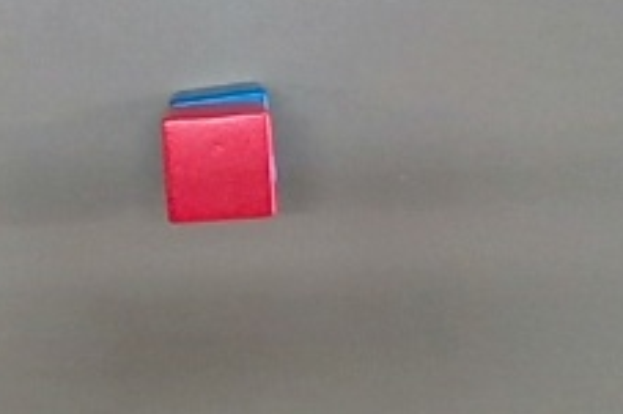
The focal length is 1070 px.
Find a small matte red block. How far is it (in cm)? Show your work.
Location: (220, 176)
Edge pixels: (219, 108), (219, 220)
Span in pixels = 220 - 108 = 112 px
Actual span: about 5.1 cm
Depth = focal length * actual span / span in pixels = 1070 * 5.1 / 112 = 48.7 cm
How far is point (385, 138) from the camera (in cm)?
58.2
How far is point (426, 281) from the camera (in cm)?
58.9
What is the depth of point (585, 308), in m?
0.591
